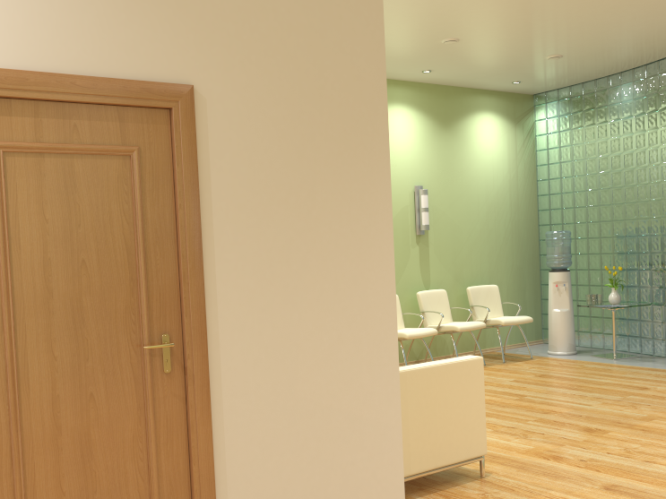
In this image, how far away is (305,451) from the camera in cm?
349

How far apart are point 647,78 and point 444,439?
6277 mm

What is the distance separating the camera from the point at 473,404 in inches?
187

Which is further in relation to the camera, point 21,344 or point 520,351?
point 520,351

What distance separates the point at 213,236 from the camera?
10.7 feet

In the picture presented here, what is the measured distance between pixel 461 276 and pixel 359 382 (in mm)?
6403

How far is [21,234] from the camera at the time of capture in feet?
9.20

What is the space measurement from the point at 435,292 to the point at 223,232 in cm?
640

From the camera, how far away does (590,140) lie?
10061mm

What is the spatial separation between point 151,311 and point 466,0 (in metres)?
4.38

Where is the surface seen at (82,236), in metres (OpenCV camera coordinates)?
(-0.93, -0.05, 2.93)

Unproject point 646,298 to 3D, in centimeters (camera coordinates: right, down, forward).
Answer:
(366, 58, 935)

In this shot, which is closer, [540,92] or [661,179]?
[661,179]

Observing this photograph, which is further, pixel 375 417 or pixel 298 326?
pixel 375 417

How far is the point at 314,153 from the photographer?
357cm

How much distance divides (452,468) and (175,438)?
209cm

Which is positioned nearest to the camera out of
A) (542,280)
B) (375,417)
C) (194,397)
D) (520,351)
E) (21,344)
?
(21,344)

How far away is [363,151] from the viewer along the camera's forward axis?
12.3ft

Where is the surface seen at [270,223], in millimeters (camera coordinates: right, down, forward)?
(-270, -111, 3418)

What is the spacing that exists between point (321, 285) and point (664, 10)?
5040 mm

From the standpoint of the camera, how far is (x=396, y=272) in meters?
9.28

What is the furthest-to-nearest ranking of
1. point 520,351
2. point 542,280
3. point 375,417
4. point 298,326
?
1. point 542,280
2. point 520,351
3. point 375,417
4. point 298,326

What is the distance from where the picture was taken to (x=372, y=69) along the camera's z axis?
378cm
